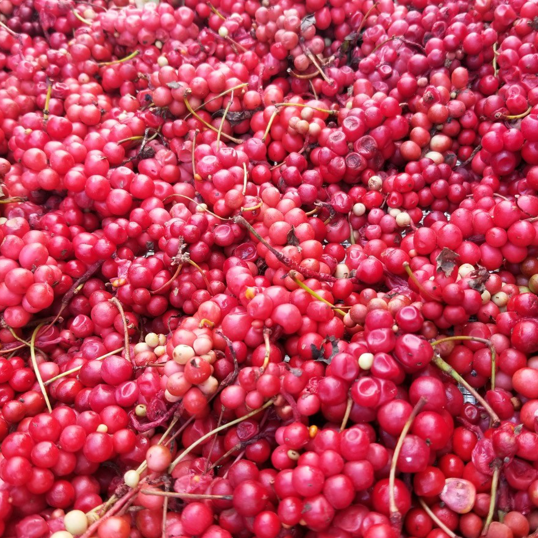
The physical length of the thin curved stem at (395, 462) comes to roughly 0.026 m.
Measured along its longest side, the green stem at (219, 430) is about 0.029 m.
